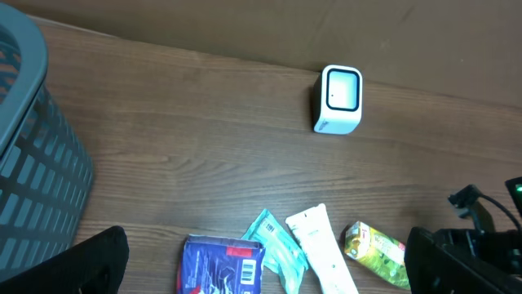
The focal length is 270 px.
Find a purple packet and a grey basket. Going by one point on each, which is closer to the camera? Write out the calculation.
Purple packet: at (222, 260), depth ≈ 38.1 cm
Grey basket: at (46, 162), depth ≈ 27.9 cm
Depths: 27.9 < 38.1
Closer: grey basket
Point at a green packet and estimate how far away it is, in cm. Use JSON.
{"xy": [285, 261], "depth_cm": 43.3}
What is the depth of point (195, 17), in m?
0.525
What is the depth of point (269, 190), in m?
0.505
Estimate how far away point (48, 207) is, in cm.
30.2
